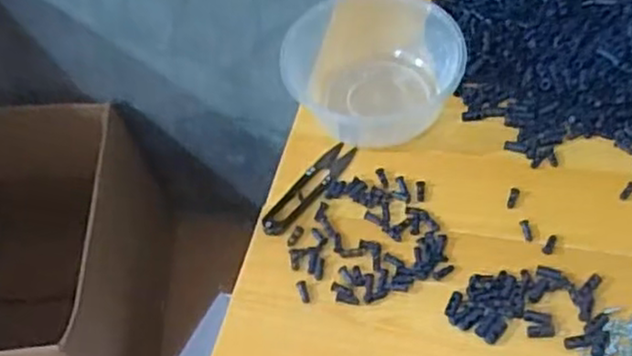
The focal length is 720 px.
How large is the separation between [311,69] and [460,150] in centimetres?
14.2

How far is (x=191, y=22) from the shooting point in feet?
2.867

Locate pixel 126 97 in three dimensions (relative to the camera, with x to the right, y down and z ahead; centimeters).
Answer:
(-25.3, -10.7, 101.7)

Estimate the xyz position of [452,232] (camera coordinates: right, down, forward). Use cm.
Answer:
(10.1, 4.1, 52.7)

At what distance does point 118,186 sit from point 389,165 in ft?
1.627

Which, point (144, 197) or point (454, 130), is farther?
point (144, 197)

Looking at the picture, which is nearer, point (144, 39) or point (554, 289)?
point (554, 289)

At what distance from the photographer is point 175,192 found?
3.718 ft

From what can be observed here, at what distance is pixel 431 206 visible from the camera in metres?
0.544

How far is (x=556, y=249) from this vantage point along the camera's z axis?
50.6cm

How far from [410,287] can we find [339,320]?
5.5 centimetres

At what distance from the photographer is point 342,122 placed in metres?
0.588

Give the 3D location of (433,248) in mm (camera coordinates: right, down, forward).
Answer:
(86, 52, 522)

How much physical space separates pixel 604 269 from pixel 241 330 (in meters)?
0.257

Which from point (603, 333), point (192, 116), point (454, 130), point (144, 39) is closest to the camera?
point (603, 333)

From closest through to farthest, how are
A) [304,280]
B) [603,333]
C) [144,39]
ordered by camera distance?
[603,333] → [304,280] → [144,39]

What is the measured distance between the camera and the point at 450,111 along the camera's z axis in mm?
599

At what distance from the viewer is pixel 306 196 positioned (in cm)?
56.6

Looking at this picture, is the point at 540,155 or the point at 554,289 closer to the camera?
the point at 554,289

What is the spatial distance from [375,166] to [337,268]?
9.8 cm

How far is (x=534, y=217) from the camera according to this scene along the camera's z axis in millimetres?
524

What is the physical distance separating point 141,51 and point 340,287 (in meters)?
0.535

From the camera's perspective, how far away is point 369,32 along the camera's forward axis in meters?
0.618
